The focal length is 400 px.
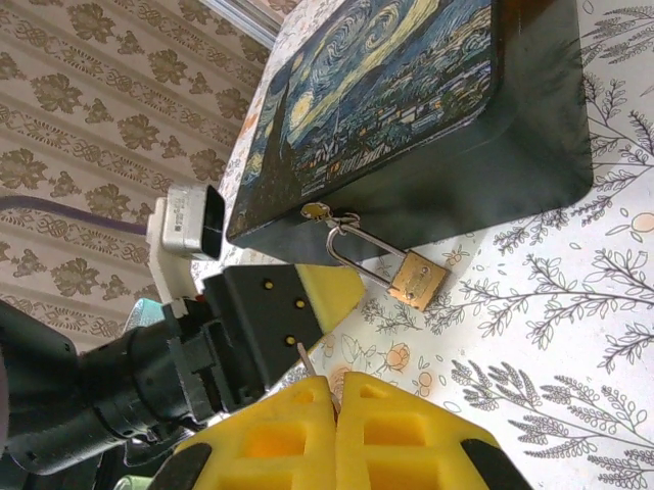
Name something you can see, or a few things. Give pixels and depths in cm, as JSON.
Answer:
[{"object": "key", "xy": [305, 357], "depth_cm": 18.3}, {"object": "painted box", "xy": [409, 102], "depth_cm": 18.3}, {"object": "table", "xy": [572, 337], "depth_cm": 17.2}]

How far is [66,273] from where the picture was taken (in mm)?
675

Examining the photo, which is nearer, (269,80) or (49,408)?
(49,408)

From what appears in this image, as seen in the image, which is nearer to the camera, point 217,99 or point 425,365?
point 425,365

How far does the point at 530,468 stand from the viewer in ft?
0.549

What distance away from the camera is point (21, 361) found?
6.58 inches

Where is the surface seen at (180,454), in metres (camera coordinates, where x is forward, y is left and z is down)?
(0.062, 0.023, 0.033)

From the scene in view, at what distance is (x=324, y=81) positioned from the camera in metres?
0.274

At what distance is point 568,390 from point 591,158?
0.110m

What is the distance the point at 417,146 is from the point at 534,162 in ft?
0.168

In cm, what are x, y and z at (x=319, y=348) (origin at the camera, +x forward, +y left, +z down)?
(31.6, 0.8, 8.2)

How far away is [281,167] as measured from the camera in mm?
282

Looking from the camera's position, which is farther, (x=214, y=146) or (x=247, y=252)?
(x=214, y=146)

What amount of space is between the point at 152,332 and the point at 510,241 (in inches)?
7.90

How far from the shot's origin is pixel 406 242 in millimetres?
266

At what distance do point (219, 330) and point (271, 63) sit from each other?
0.684m

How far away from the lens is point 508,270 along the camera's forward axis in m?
0.208

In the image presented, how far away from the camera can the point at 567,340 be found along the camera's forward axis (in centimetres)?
17.3
